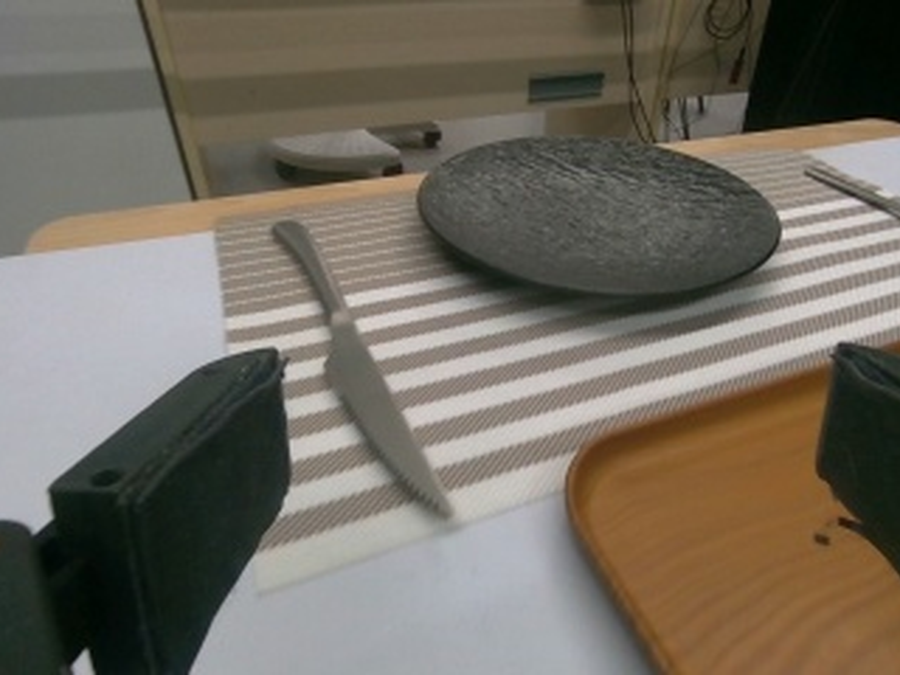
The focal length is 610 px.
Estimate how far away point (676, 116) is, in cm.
170.8
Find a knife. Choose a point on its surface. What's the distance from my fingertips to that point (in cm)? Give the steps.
Where the fingertips would meet: at (543, 377), depth ≈ 11.4 cm
Knife: at (364, 381), depth ≈ 25.3 cm
Ahead = object depth - fingertip depth = 25.3 - 11.4 = 13.9 cm
Right of the fingertips ≈ -6.2 cm
Down from the fingertips ≈ 1.1 cm
Straight-line distance = sqrt(ahead^2 + right^2 + down^2) = sqrt(13.9^2 + (-6.2)^2 + 1.1^2) = 15.3 cm
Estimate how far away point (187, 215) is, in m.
0.421
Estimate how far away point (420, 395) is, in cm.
25.0
